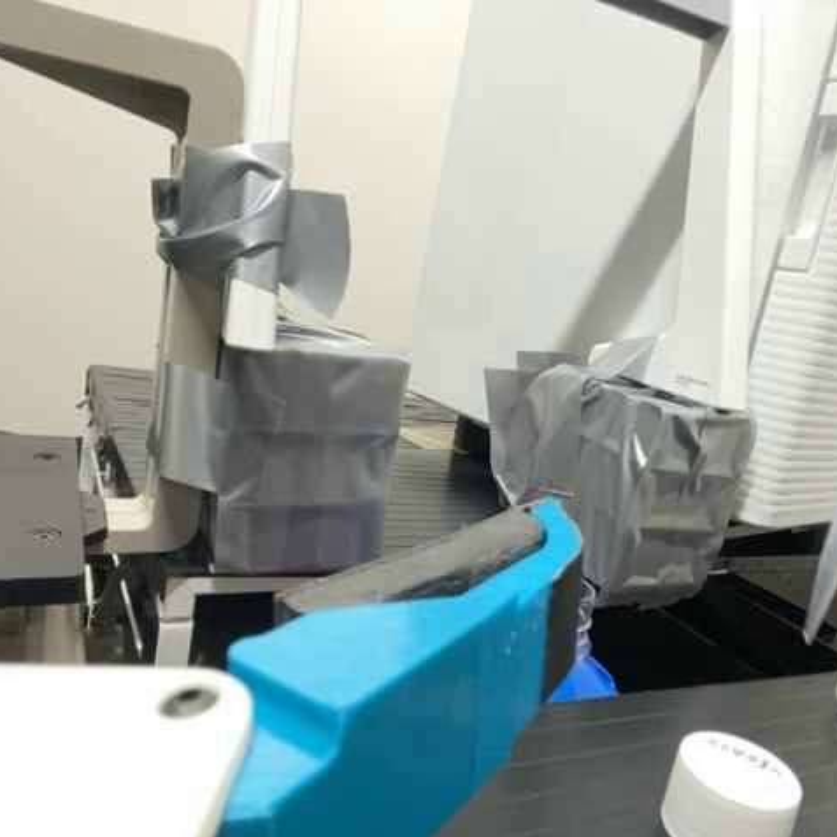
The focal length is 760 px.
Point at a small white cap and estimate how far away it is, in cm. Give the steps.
Pixel: (732, 786)
Endpoints: (665, 786), (801, 786)
Size in the image = 801 - 665 = 136 px
Real size ≈ 4.2 cm
Distance from the camera = focal length * real size / size in the image = 760 * 4.2 / 136 = 23.5 cm
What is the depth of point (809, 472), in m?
0.503
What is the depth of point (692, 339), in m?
0.462
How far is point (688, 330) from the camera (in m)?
0.465
